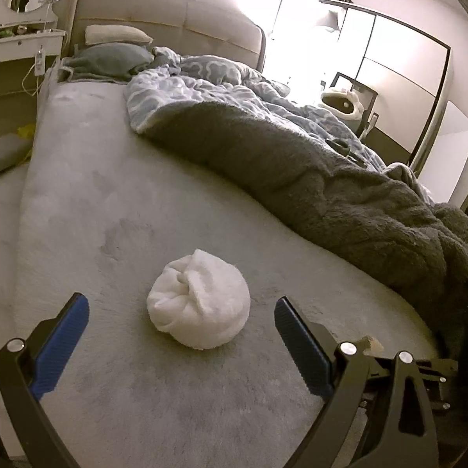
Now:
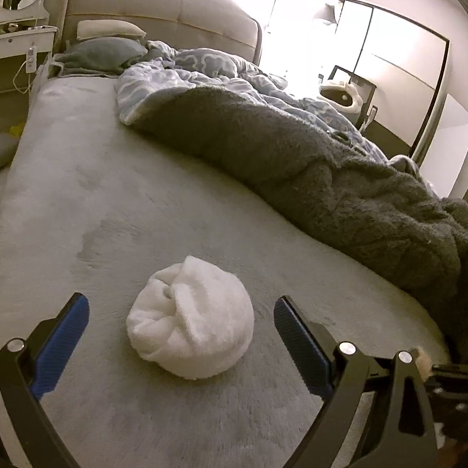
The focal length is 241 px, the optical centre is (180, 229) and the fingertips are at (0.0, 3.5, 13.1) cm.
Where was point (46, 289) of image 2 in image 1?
[72, 279]
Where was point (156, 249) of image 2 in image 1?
[168, 245]
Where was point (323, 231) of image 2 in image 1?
[314, 233]
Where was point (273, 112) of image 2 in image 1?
[271, 126]
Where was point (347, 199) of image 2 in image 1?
[338, 205]
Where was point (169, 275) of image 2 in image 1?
[181, 264]
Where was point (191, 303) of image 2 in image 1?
[200, 284]
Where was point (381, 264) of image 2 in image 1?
[369, 263]
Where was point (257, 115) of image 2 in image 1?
[257, 129]
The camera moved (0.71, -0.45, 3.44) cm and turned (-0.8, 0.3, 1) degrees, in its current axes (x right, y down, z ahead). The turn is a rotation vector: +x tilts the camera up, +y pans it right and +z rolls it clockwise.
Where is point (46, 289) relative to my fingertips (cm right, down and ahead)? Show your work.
Same point in image 1: (72, 279)
Lens distortion: too large to triangulate
Estimated depth: about 14.9 cm
Right of the camera: about -9.5 cm
Down from the camera: about 4.3 cm
Offset = (right, down, depth) - fingertips = (-9.5, 4.3, 14.9) - (0.0, 3.5, 13.1) = (-9.5, 0.8, 1.8) cm
Is that point where the fingertips would close? no
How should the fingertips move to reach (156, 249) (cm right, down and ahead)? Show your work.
Same point in image 1: (168, 245)
Lens distortion: small
Without the rotation = (168, 245) rotated by (0.8, -0.3, -1) degrees = (167, 242)
Disparity in x = 167 - 156 = 11 px
Pixels from centre = 167 - 180 = -13 px
Depth = (focal length * move right - pixels from centre * move ahead) / disparity = (241 * 0.71 - (-13) * 3.44) / 11 = (171.11 - (-44.72)) / 11 = 215.83 / 11 = 19.6 cm
Right of the camera = (x - centre x) * depth / focal length = (156 - 180) * 19.6 / 241 = -2.0 cm
Down from the camera = (y - centre y) * depth / focal length = (249 - 229) * 19.6 / 241 = 1.6 cm
Offset = (right, down, depth) - fingertips = (-2.0, 1.6, 19.6) - (0.0, 3.5, 13.1) = (-2.0, -1.9, 6.5) cm
Is that point where the fingertips would close? no
